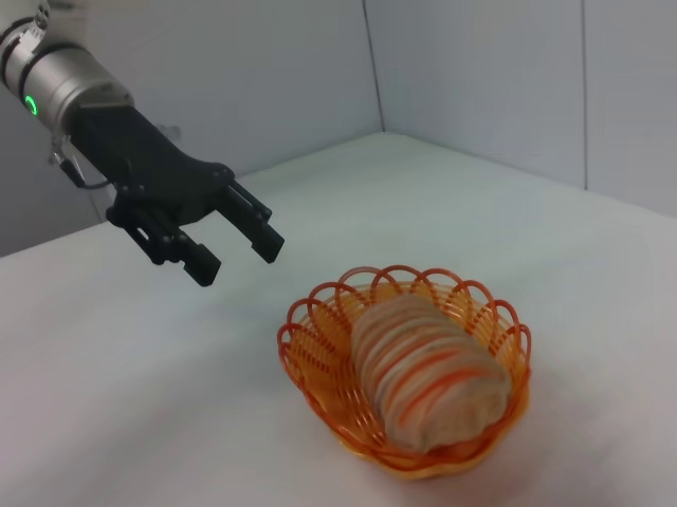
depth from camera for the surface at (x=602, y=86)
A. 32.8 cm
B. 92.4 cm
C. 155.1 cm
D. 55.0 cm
D

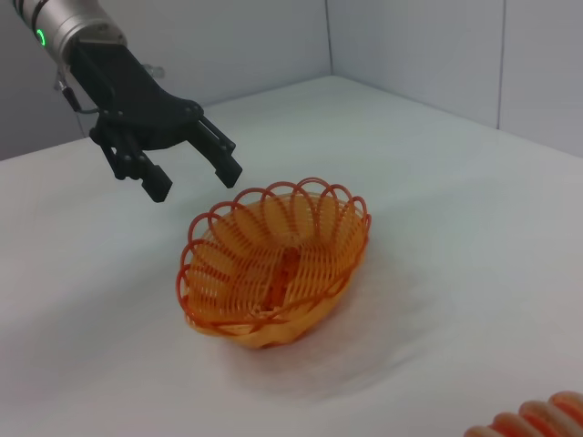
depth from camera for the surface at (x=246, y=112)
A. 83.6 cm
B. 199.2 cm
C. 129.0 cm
A

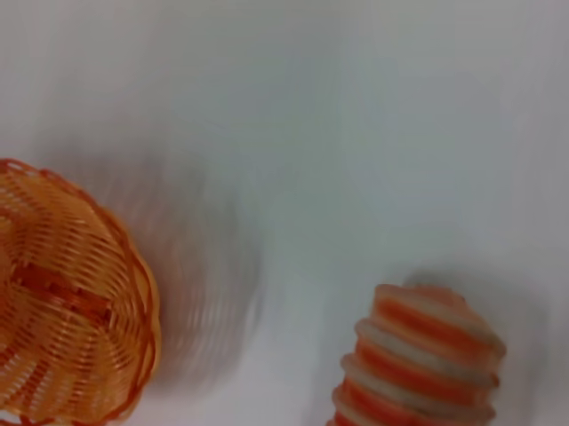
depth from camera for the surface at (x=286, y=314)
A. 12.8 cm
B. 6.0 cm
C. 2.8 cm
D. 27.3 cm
D

